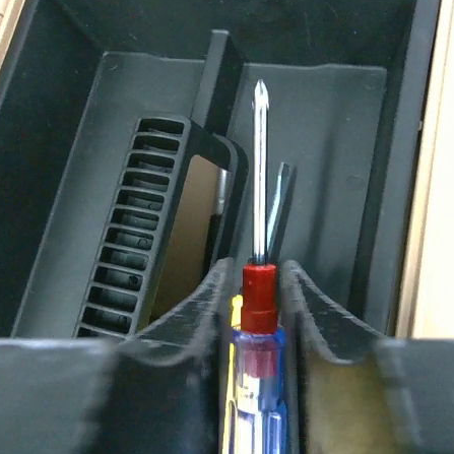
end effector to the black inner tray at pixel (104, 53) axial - 15.6 cm
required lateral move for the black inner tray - left
